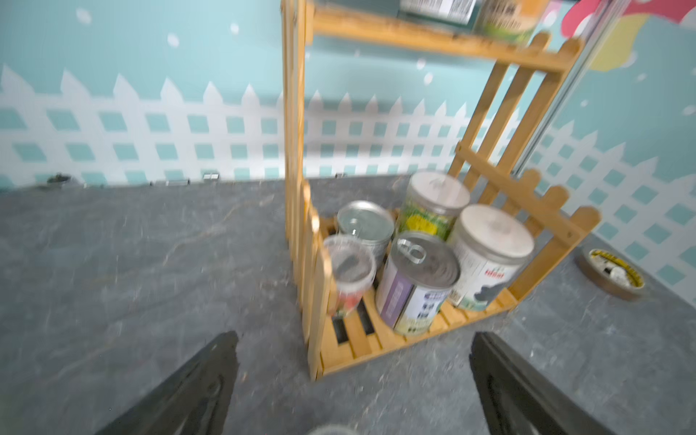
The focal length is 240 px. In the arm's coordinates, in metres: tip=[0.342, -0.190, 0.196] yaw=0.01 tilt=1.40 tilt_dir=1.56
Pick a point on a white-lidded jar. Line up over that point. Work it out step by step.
White-lidded jar: pixel (491, 242)
Spot straight below the gripper: below the image
Offset right in the image ≈ 0.160 m
Offset up in the image ≈ 0.146 m
Image right, in the arm's axes = (cos(yaw), sin(yaw)) = (cos(0.01), sin(0.01)) = (1.000, 0.010)
Image up, in the arm's axes = (-sin(yaw), cos(yaw)) = (-0.010, 1.000)
Move = offset right × image right + offset up × image up = 0.160 × (1.000, 0.010) + 0.146 × (-0.010, 1.000) = (0.159, 0.148) m
New position = tip + move = (0.342, -0.190) + (0.159, 0.148) = (0.501, -0.042) m
Distance to move = √(0.159² + 0.148²) = 0.217 m
Lined up before moving (within 0.02 m)? 0.217 ≥ 0.02, so no
